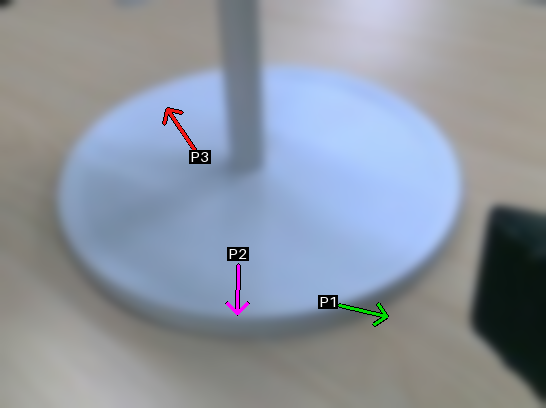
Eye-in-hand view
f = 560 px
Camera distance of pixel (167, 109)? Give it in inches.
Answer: 13.6 inches.
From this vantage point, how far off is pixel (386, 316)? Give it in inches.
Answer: 9.6 inches.
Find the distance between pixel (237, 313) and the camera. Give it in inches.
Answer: 9.1 inches.
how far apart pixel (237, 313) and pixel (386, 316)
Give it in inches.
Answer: 2.5 inches.
